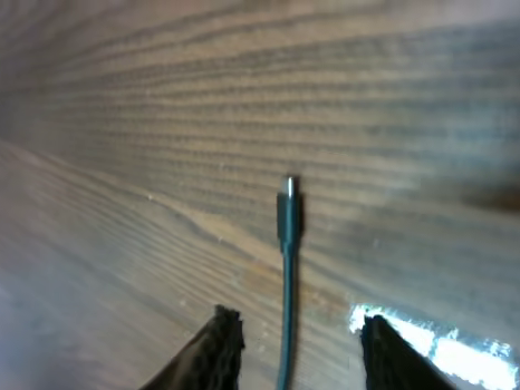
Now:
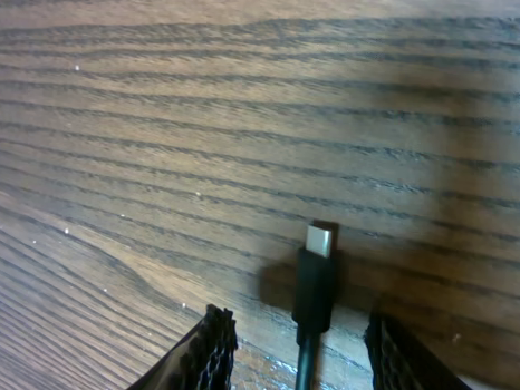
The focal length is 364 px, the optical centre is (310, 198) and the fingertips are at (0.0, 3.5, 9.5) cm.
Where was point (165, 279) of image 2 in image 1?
[208, 222]
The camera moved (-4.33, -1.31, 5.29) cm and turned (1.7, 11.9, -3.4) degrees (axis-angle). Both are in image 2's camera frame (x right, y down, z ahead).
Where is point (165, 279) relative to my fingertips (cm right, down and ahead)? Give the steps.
Match in image 1: (208, 222)
Lens distortion: small
With the camera's turn undone = (208, 222) rotated by (-1.7, -11.9, 3.4) degrees = (118, 226)
Shift in y = 226 − 279 = -53 px
Pixels from centre = 226 − 198 = 28 px
Depth = (focal length × move down − pixels from centre × move ahead) / shift = (364 × (-1.31) − 28 × 5.29) / (-53) = (-476.84 − 148.12) / (-53) = -624.96 / (-53) = 11.8 cm
Right of the camera = (x − centre x) × depth / focal length = (165 − 310) × 11.8 / 364 = -4.7 cm
Down from the camera = (y − centre y) × depth / focal length = (279 − 198) × 11.8 / 364 = 2.6 cm
From the fingertips = (right, down, depth) − fingertips = (-4.7, 2.6, 11.8) − (0.0, 3.5, 9.5) = (-4.7, -0.9, 2.3) cm
Would the fingertips close on that exact spot? no
